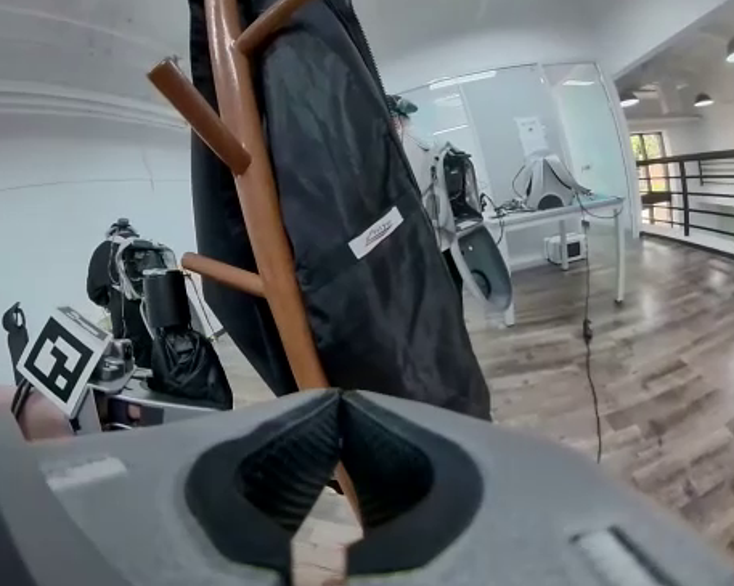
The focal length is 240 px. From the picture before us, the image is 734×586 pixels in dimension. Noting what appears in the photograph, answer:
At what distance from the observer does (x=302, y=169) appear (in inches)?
6.48

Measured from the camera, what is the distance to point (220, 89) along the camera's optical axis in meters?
0.14

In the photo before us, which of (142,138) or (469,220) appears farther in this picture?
(142,138)

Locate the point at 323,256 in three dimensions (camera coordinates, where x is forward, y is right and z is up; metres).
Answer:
(0.176, -0.032, 0.027)

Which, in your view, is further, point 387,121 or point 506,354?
point 506,354

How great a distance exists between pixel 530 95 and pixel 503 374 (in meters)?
3.28

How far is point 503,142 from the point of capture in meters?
2.48

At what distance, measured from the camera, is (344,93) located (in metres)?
0.17

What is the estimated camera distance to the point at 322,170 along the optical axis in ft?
0.55

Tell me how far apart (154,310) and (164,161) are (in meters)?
3.59

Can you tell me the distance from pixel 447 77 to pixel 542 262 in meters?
2.53

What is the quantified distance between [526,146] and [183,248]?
4433mm

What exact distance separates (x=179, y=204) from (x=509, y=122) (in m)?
4.30

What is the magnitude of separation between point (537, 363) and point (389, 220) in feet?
5.14

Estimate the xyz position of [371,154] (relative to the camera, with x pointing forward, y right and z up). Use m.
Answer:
(0.186, 0.006, 0.116)

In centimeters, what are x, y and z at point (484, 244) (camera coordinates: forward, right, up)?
(119.9, 61.0, 24.1)

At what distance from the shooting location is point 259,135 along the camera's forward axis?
0.523ft

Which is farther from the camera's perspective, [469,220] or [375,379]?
[469,220]

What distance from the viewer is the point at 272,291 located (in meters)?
0.19

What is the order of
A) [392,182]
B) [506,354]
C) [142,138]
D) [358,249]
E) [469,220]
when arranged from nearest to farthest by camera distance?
1. [358,249]
2. [392,182]
3. [469,220]
4. [506,354]
5. [142,138]

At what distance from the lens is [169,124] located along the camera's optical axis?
6.431ft

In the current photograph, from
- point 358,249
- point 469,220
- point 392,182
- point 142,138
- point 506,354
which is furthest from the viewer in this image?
point 142,138

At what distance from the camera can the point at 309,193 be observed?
0.17 m
